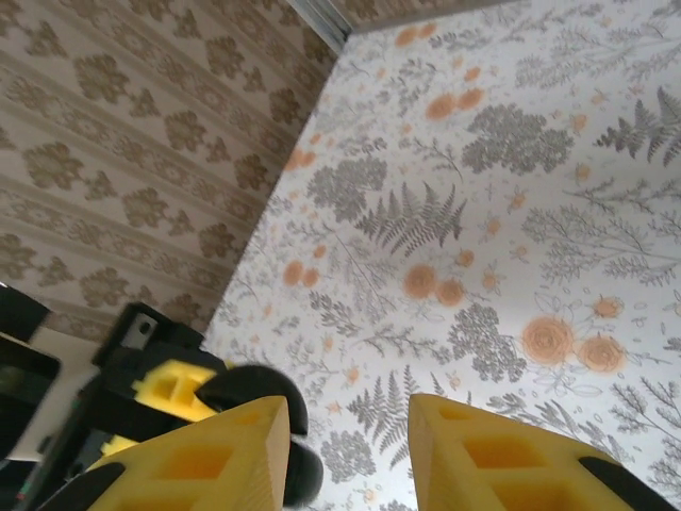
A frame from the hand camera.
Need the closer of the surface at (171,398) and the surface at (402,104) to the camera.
surface at (171,398)
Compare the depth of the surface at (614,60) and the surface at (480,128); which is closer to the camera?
surface at (614,60)
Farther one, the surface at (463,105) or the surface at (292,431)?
surface at (463,105)
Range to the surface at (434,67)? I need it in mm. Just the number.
578
